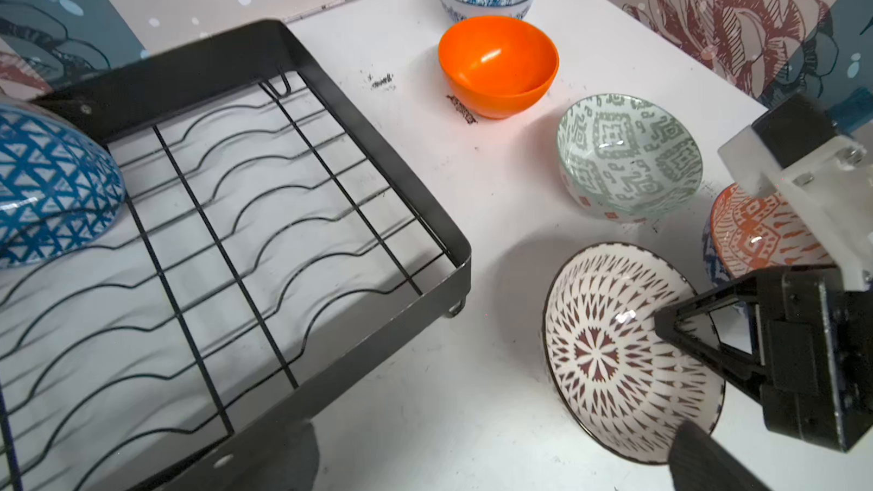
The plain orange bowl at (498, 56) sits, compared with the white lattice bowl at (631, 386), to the left in the photo.
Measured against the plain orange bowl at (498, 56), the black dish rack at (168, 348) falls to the left in the image.
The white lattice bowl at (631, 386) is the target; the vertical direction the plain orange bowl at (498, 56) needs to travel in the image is down.
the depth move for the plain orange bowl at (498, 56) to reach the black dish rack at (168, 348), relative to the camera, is closer
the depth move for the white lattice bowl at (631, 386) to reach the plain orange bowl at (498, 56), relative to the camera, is farther
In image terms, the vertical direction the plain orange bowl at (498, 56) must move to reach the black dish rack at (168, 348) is down.
